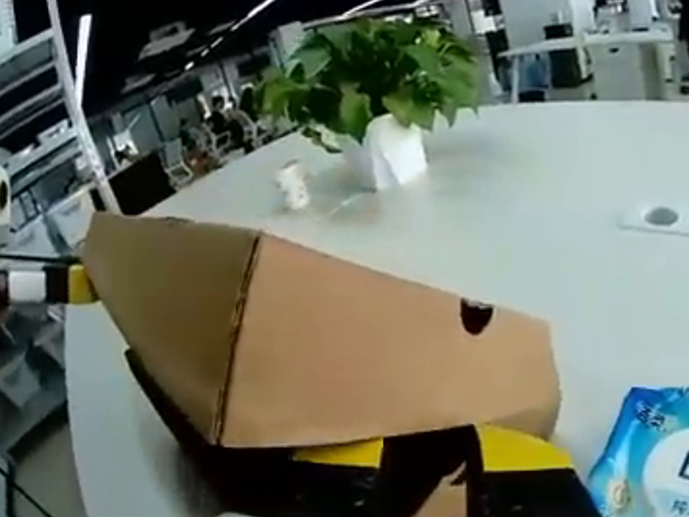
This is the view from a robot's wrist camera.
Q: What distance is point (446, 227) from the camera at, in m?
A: About 0.503 meters
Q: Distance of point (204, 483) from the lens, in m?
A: About 0.277 meters
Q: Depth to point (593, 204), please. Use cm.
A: About 42.2 centimeters
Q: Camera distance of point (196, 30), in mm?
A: About 5112 millimeters
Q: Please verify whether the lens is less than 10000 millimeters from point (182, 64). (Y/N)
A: Y
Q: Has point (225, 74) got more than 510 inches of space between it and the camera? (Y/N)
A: N
